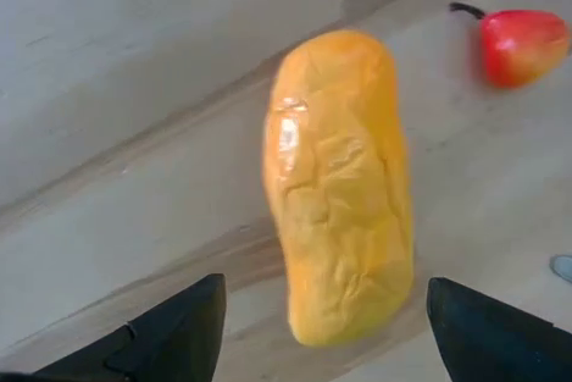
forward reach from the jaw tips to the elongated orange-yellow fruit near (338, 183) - 2.9 centimetres
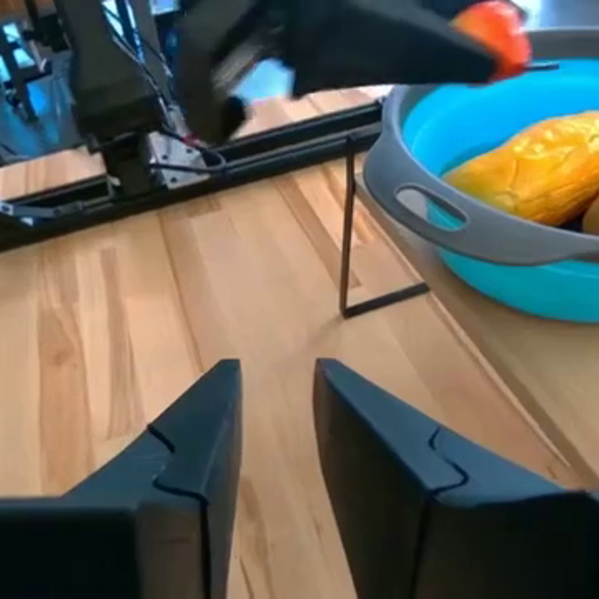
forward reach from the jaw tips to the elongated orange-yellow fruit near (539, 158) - 19.5 centimetres
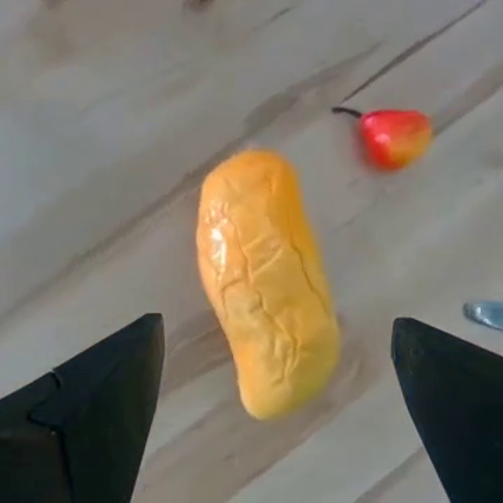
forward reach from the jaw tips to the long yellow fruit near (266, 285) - 7.1 centimetres
